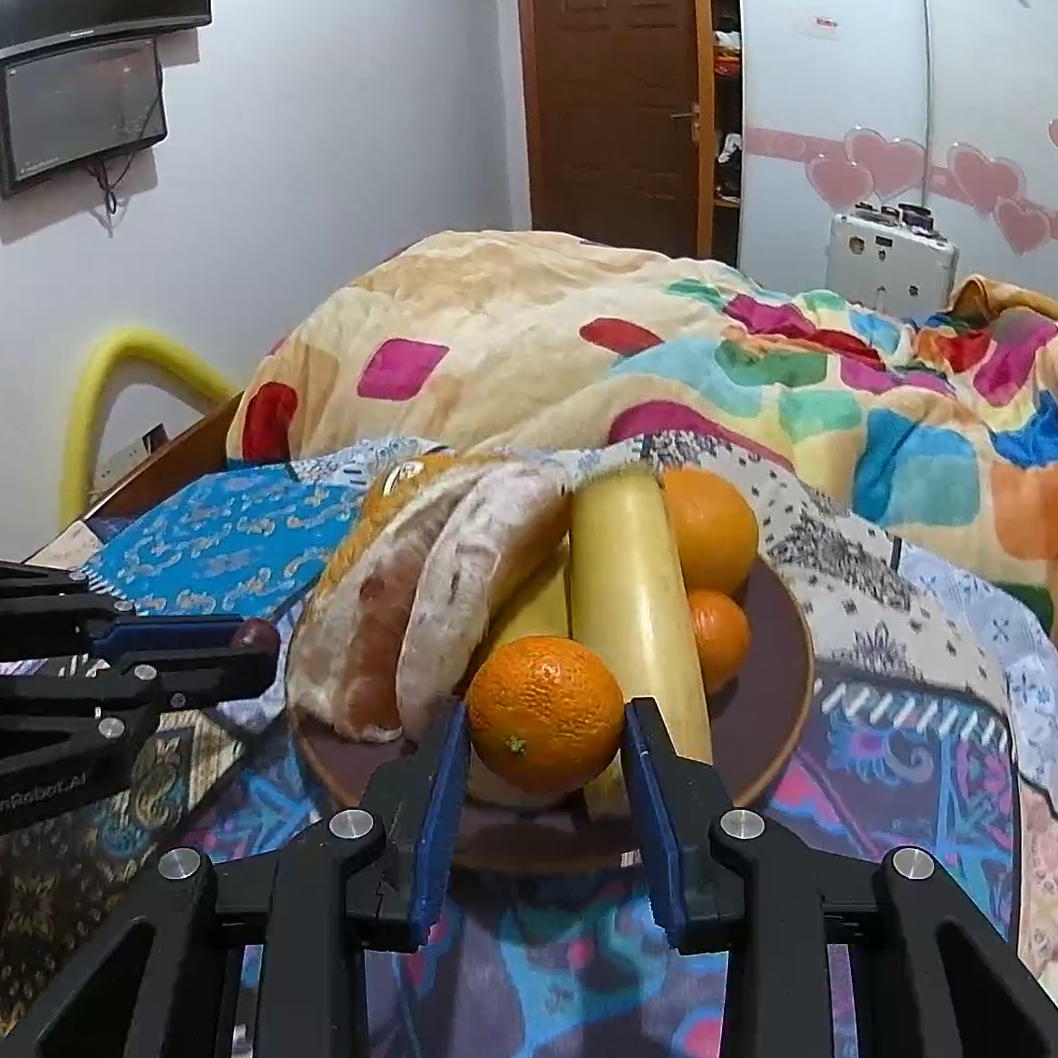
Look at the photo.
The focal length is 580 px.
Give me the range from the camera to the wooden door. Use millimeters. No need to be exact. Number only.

1826

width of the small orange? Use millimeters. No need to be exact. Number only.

31

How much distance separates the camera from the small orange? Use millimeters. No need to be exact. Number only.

110

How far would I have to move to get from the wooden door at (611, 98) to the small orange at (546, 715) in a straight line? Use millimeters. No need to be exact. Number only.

2708

